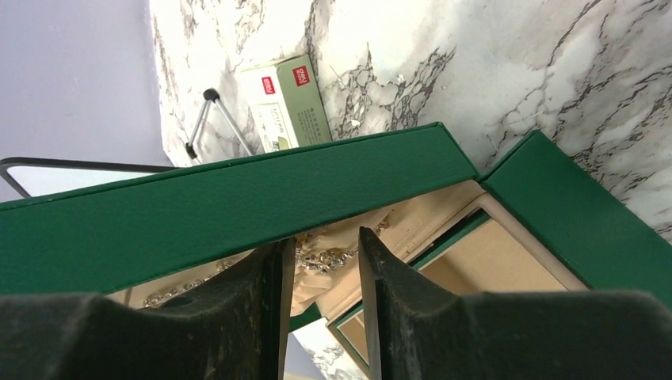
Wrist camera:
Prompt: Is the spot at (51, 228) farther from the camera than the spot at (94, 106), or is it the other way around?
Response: the spot at (94, 106)

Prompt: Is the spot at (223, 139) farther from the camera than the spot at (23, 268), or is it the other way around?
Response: the spot at (223, 139)

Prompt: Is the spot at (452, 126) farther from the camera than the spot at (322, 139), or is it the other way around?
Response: the spot at (322, 139)

